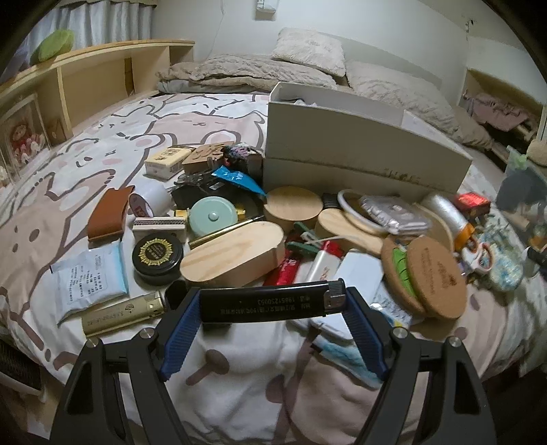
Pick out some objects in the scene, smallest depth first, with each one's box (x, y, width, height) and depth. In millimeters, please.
1. blue plastic packet: [313, 335, 70, 55]; 123 mm
2. beige lighter: [82, 291, 83, 46]; 126 mm
3. round cork coaster: [407, 236, 59, 83]; 149 mm
4. round cork coaster: [381, 237, 45, 79]; 153 mm
5. round black tin: [132, 233, 51, 53]; 158 mm
6. oval wooden box: [180, 221, 105, 67]; 158 mm
7. white power bank: [311, 250, 73, 91]; 165 mm
8. brown leather case: [87, 186, 47, 55]; 179 mm
9. white cardboard box: [264, 82, 208, 113]; 211 mm
10. blue plastic packet: [212, 166, 54, 30]; 222 mm

